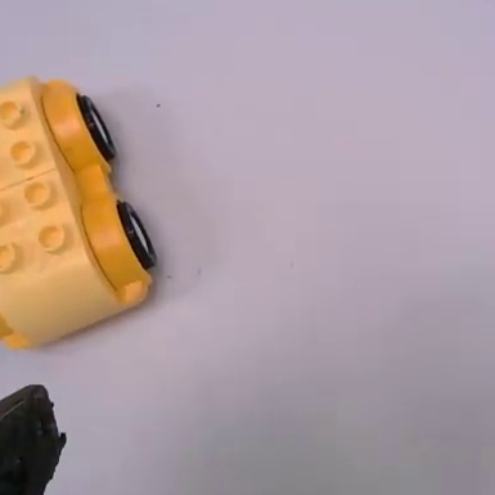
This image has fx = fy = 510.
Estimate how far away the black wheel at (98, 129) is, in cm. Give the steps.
True span: about 2.6 cm
Edges: (82, 96), (112, 159)
Apparent span = sqrt((112 - 82)^2 + (159 - 96)^2) = 70 px
Distance = focal length * true span / apparent span = 510 * 2.6 / 70 = 18.9 cm
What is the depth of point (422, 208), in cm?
20.6
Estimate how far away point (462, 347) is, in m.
0.19
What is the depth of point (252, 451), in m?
0.18
